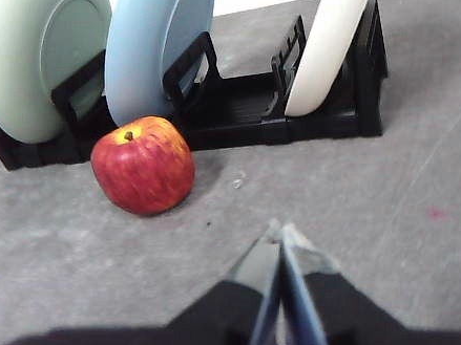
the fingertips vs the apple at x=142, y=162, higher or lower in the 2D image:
lower
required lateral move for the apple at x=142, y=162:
left
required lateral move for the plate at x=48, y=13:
left
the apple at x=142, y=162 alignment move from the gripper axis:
left by 10cm, down by 6cm
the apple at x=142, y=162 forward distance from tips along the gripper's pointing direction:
20cm
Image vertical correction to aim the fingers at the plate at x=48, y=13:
up
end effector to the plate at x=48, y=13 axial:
31cm
